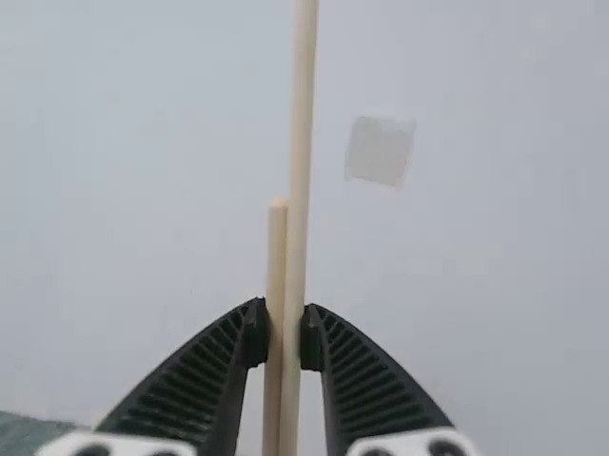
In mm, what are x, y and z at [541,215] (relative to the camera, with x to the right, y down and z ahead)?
(210, -12, 397)

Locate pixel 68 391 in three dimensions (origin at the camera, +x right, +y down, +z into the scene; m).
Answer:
(-0.282, 0.188, 0.494)

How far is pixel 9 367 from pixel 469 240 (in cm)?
53.3

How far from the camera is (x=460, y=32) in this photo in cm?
38.3

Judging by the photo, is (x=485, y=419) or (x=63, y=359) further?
(x=63, y=359)

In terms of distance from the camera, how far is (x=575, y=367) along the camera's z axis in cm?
41.3

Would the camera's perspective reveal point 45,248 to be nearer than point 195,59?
No

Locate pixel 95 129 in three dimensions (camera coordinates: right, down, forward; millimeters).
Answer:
(-223, -101, 440)

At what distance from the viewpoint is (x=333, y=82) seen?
40.2cm

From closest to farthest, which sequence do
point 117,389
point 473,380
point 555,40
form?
point 555,40 < point 473,380 < point 117,389

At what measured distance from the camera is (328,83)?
40.2cm

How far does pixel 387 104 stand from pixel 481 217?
0.450ft

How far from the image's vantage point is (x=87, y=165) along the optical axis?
44.8cm

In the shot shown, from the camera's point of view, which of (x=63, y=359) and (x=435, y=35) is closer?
(x=435, y=35)

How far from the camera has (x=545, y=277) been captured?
405 millimetres

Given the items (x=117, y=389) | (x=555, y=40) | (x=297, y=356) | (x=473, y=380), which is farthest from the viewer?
(x=117, y=389)

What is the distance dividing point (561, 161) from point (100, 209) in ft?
1.492

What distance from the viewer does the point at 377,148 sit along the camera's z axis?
1.334 feet

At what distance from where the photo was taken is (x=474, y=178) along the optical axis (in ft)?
1.311

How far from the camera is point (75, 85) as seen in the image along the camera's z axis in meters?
0.434

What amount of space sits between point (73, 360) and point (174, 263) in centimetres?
17.2

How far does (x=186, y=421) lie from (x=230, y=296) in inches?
14.77
